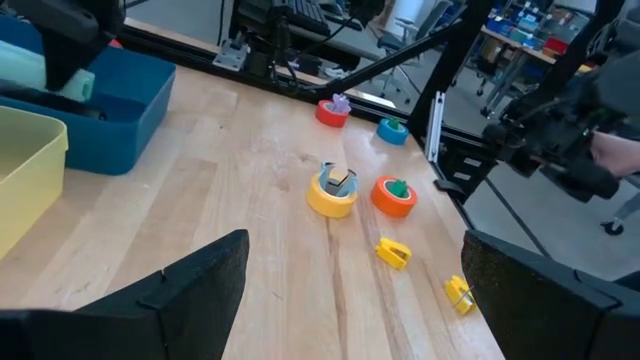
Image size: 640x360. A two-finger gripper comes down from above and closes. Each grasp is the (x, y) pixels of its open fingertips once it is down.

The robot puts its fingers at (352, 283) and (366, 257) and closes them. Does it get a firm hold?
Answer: No

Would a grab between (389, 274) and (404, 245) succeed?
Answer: Yes

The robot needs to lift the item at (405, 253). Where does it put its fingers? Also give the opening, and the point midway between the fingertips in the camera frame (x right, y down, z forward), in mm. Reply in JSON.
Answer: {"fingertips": [[364, 256], [418, 256]], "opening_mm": 76, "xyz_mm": [80, 84, 373]}

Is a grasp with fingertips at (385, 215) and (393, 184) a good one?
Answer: Yes

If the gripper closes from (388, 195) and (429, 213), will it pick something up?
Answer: No

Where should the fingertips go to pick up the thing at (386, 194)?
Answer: [[366, 184], [417, 214]]

